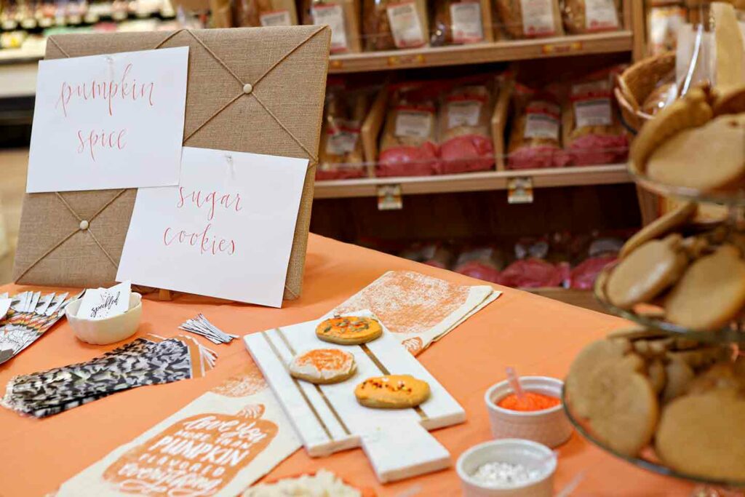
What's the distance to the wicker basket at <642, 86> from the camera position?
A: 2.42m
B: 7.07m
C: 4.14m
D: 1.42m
A: 2.42m
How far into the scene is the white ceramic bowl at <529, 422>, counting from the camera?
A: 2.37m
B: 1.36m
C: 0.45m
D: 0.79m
B: 1.36m
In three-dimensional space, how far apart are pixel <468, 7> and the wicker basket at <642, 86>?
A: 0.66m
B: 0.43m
B: 0.43m
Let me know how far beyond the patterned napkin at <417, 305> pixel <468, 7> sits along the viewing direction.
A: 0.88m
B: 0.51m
A: 0.88m
